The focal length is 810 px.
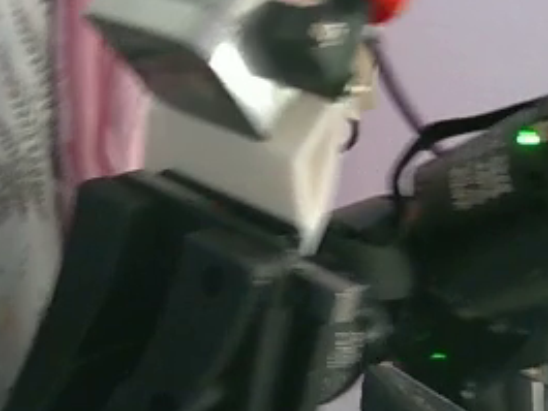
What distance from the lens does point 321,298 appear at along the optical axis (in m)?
0.194

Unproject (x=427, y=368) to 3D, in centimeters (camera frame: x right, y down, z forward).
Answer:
(5.4, 5.8, 29.2)

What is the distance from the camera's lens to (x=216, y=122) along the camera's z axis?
20.6cm

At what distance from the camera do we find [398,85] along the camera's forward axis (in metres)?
0.756

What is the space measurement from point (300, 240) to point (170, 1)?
6.5cm

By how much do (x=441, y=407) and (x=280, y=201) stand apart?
9.6 cm

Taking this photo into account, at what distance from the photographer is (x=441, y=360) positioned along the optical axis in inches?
11.46

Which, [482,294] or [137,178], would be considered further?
[482,294]

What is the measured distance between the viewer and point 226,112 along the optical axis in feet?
0.647

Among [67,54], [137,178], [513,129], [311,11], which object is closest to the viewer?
[311,11]

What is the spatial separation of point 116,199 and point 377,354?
10.4cm

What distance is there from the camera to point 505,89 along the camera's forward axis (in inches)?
29.36

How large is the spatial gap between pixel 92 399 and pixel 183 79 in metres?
0.085

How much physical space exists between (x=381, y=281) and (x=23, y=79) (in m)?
0.126

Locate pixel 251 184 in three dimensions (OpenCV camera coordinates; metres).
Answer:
(-0.006, -0.005, 0.210)

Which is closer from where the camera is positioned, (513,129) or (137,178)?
(137,178)

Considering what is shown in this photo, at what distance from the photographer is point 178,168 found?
22.3 centimetres

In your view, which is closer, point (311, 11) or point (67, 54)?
point (311, 11)

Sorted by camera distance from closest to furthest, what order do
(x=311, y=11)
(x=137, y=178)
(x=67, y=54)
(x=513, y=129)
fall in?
(x=311, y=11), (x=137, y=178), (x=513, y=129), (x=67, y=54)

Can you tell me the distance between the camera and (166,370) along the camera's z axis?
18.8 centimetres

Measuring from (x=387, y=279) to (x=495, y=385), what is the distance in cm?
6.8

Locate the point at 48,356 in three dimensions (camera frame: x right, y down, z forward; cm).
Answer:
(-5.9, 3.9, 20.4)

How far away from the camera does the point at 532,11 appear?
2.380 ft
